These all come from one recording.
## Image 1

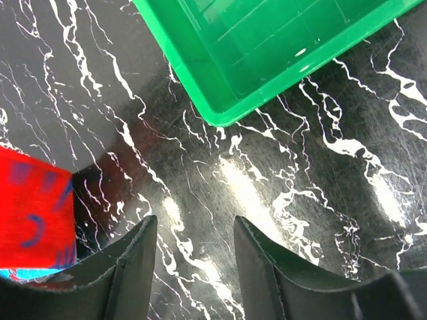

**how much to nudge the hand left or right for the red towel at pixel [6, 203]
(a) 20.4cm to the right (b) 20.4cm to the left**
(b) 20.4cm to the left

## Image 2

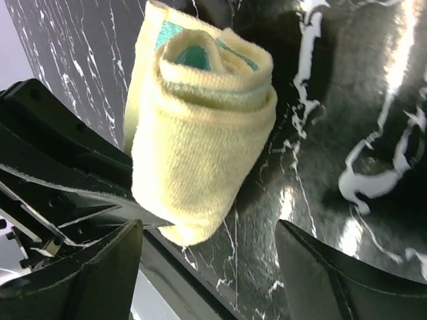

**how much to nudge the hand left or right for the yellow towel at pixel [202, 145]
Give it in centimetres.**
0.2cm to the left

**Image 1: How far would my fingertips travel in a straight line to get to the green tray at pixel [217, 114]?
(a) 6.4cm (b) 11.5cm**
(b) 11.5cm

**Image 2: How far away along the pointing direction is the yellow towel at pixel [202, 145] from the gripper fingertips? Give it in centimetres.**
0.8cm

